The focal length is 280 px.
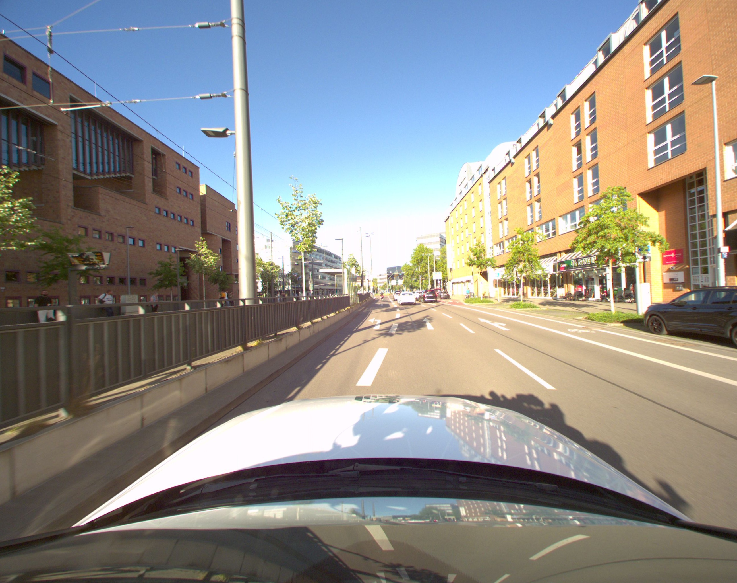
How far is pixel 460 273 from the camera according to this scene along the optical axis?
60.8 meters

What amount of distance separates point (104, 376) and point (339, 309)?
39.8ft

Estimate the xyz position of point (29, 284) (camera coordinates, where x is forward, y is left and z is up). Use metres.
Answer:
(21.38, 26.67, 0.44)

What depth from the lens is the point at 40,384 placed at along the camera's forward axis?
87.2 inches

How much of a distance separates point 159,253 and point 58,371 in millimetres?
39777

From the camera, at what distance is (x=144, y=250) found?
105ft

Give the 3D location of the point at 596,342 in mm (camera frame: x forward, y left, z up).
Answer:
(8018, -6478, -1514)

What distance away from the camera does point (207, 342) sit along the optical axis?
4267mm

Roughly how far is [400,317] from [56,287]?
28991 mm

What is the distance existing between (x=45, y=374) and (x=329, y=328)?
873cm

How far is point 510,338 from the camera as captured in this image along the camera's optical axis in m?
8.94

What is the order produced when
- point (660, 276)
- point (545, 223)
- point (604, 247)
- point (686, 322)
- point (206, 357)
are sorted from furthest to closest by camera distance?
1. point (545, 223)
2. point (660, 276)
3. point (604, 247)
4. point (686, 322)
5. point (206, 357)

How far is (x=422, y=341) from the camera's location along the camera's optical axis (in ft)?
28.0

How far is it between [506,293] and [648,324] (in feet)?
106

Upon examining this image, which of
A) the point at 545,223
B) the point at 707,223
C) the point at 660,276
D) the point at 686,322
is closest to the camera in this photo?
the point at 686,322

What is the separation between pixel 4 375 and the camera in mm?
2025

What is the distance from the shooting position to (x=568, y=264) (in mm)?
24495

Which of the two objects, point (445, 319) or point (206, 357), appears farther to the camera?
point (445, 319)

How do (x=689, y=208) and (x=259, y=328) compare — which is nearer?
(x=259, y=328)

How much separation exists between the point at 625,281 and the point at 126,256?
4607cm

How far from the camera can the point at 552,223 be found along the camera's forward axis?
3021 cm

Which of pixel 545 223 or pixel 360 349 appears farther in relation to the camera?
pixel 545 223

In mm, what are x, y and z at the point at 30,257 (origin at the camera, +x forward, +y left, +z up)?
(21503, 26766, 2468)
